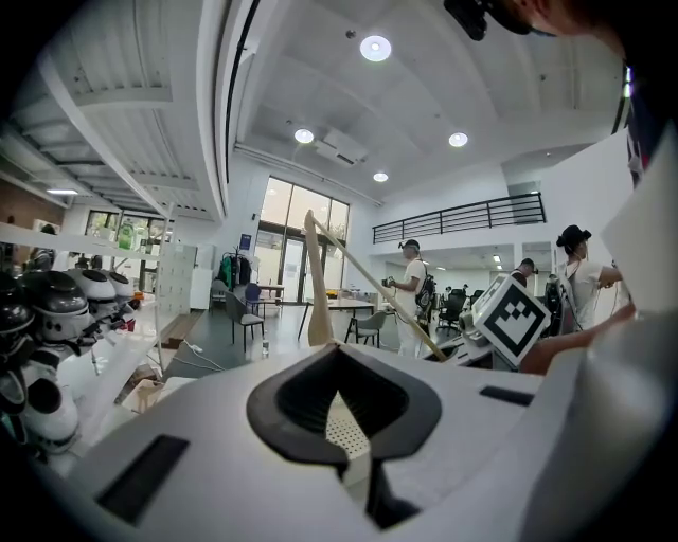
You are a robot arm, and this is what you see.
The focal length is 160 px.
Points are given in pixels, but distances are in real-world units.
- Distance from point <224, 213> to point <315, 132>?
- 3.80 metres
- Could you tell me how far apart point <291, 162> and point <197, 258> really are?
- 4.15 metres
- Tell me the distance from the camera to point <291, 162>.
- 4.68 metres
- Give me the depth of point <197, 258>.
- 3.40 metres
- Do you think point <282, 210> or point <224, 213> is closer to the camera?
- point <224, 213>
- How far does the camera sit from point <385, 131>?
- 4.07 metres
- How far are point <282, 210> and point <368, 129> from each other?
- 3.91 metres
